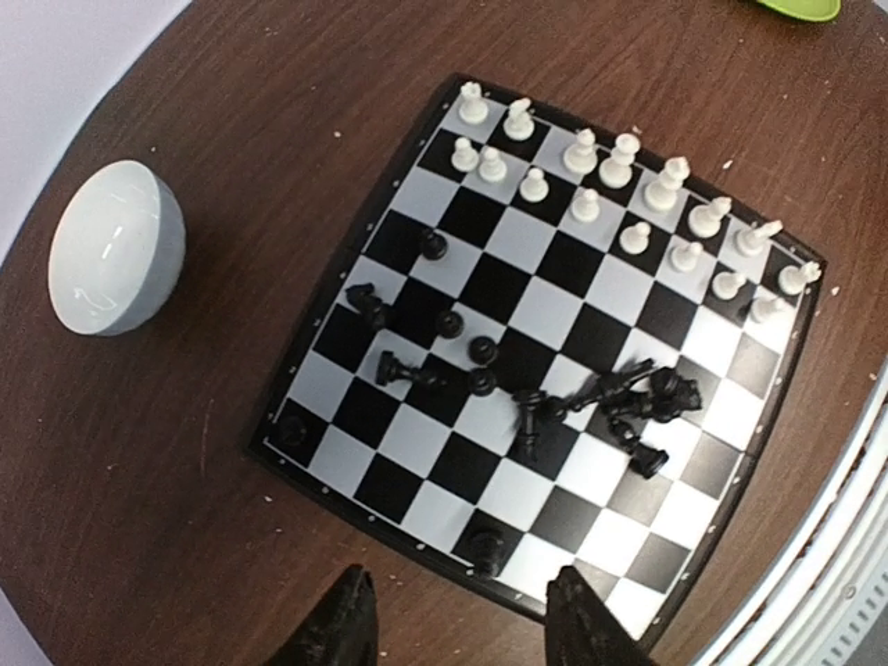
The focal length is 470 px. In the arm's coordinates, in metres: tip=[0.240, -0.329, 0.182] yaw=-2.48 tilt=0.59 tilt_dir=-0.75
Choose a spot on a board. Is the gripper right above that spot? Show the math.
Board: pixel (600, 333)
Where the gripper would land: (491, 488)
Offset right in the picture ≈ 0.061 m
Offset up in the picture ≈ 0.083 m
Picture right, in the arm's axes = (cos(yaw), sin(yaw)) = (cos(-2.48), sin(-2.48)) = (-0.789, -0.614)
Picture up, in the arm's axes = (-sin(yaw), cos(yaw)) = (0.614, -0.789)
Move = offset right × picture right + offset up × picture up = 0.061 × (-0.789, -0.614) + 0.083 × (0.614, -0.789) = (0.003, -0.103) m
Target = tip + move = (0.240, -0.329) + (0.003, -0.103) = (0.243, -0.432) m
Length of the move = √(0.003² + (-0.103)²) = 0.103 m
Lined up (within 0.02 m)? 0.103 ≥ 0.02, so no
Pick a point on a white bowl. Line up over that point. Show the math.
White bowl: pixel (114, 247)
Where the gripper would land: (491, 488)
Offset right in the picture ≈ -0.276 m
Offset up in the picture ≈ 0.154 m
Picture right, in the arm's axes = (cos(yaw), sin(yaw)) = (cos(-2.48), sin(-2.48)) = (-0.789, -0.614)
Picture up, in the arm's axes = (-sin(yaw), cos(yaw)) = (0.614, -0.789)
Move = offset right × picture right + offset up × picture up = -0.276 × (-0.789, -0.614) + 0.154 × (0.614, -0.789) = (0.312, 0.048) m
Target = tip + move = (0.240, -0.329) + (0.312, 0.048) = (0.552, -0.281) m
Length of the move = √(0.312² + 0.048²) = 0.316 m
Lined up to begin with (within 0.02 m)? 0.316 ≥ 0.02, so no
